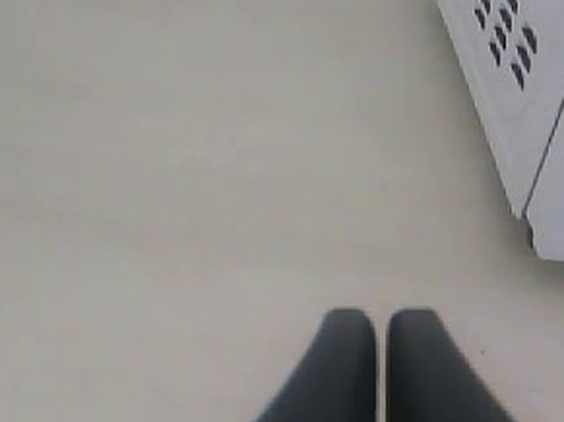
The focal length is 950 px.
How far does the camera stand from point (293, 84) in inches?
21.44

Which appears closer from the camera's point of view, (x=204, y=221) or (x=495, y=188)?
(x=204, y=221)

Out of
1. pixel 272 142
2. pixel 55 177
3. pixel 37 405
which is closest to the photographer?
pixel 37 405

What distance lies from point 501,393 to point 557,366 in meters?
0.03

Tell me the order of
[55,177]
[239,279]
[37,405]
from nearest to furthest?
[37,405]
[239,279]
[55,177]

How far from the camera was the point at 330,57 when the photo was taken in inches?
22.68

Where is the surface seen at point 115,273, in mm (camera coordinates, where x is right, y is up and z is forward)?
(-67, -25, 401)

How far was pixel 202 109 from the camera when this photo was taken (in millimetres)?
509

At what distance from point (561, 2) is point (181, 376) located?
22.5cm

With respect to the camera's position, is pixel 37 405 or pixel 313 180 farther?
pixel 313 180

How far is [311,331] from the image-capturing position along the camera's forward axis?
38.7cm

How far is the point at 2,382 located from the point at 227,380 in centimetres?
7.7

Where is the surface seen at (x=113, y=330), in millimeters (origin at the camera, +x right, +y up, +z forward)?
(-63, -45, 376)

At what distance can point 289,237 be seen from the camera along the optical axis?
433 millimetres

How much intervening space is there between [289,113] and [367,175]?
0.07 meters

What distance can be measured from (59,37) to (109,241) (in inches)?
7.15

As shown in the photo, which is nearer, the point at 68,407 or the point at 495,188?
the point at 68,407

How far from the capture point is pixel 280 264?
41.8cm

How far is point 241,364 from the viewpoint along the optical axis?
369 millimetres

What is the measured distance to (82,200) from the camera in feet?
1.43

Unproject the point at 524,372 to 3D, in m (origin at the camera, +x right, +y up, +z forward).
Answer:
(0.098, -0.066, 0.382)

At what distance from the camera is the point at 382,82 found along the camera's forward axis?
1.839 ft

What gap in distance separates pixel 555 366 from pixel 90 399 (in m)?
0.18
